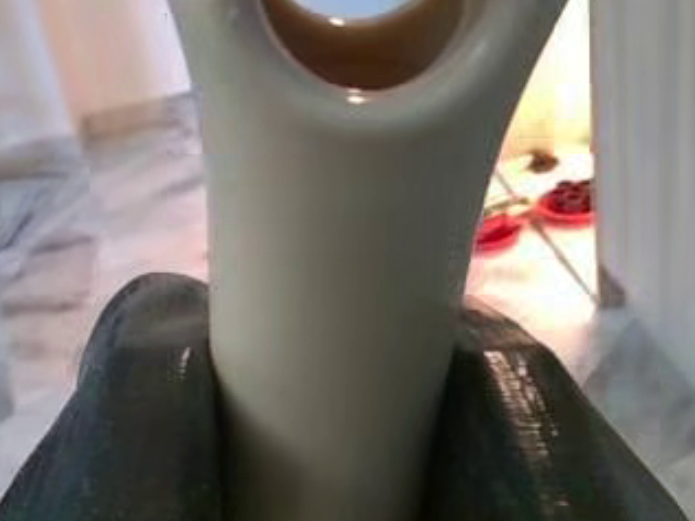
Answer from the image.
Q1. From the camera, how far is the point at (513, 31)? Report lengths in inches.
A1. 2.5 inches

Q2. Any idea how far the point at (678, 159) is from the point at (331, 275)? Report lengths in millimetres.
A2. 1176 millimetres

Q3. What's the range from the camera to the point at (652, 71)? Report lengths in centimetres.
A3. 118.0 centimetres

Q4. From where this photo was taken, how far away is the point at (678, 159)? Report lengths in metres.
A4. 1.160 metres

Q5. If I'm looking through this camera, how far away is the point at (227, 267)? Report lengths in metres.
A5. 0.070 metres

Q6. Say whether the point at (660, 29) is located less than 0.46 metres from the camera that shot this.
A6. No

